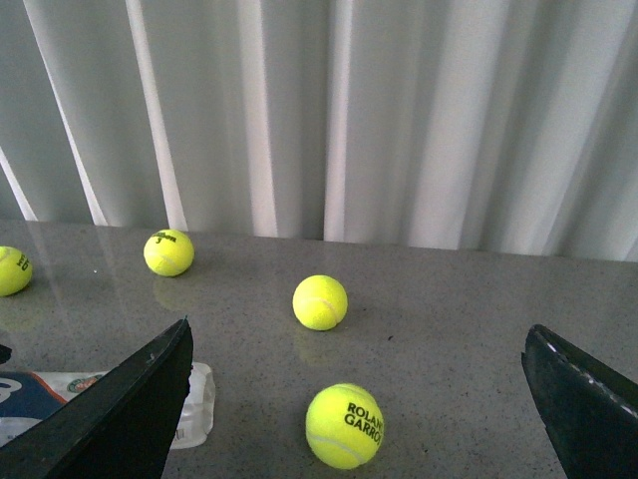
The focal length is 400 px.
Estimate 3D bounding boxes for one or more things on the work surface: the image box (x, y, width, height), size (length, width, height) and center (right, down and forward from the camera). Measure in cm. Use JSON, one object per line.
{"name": "yellow tennis ball", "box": [306, 383, 78, 86], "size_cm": [6.2, 4.9, 7.2], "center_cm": [2.1, 16.8, 33.2]}

